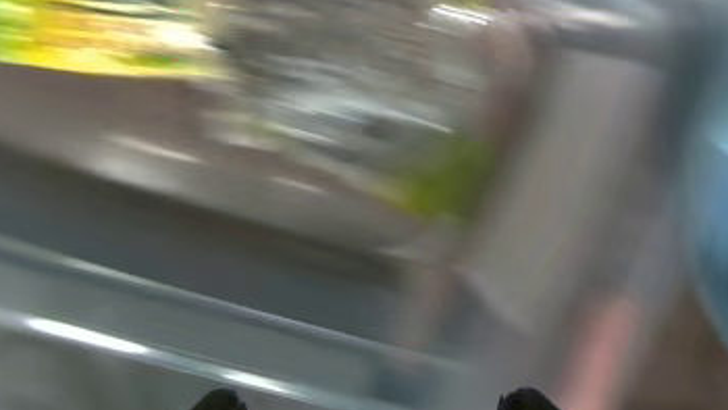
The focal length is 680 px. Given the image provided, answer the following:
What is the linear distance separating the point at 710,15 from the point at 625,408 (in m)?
0.195

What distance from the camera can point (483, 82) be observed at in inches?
10.04

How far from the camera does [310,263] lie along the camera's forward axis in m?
0.261

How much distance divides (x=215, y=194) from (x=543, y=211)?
4.59 inches

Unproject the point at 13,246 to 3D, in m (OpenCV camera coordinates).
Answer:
(-0.124, 0.015, 0.238)

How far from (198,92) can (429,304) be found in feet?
0.400

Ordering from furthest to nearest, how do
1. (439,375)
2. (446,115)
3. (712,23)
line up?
(439,375) > (446,115) > (712,23)

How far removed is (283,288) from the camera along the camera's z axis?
0.261 meters

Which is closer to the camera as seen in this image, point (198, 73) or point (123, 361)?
point (198, 73)

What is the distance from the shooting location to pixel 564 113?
0.762 ft

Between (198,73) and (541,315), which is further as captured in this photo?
(541,315)

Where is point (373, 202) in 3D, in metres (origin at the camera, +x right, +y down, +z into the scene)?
(0.004, -0.001, 0.259)

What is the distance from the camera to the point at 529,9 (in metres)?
0.251

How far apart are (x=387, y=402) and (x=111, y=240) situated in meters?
0.128

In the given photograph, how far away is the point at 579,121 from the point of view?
221mm

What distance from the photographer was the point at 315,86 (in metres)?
0.244

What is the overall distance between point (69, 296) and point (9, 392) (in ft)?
0.144

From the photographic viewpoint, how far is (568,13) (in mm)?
246

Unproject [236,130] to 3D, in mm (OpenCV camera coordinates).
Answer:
(-46, -27, 243)

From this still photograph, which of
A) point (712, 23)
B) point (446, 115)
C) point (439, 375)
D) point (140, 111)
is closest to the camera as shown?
point (712, 23)

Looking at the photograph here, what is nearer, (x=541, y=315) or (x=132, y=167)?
(x=132, y=167)

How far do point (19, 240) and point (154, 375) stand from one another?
7.1 cm

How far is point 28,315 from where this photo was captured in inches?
9.66
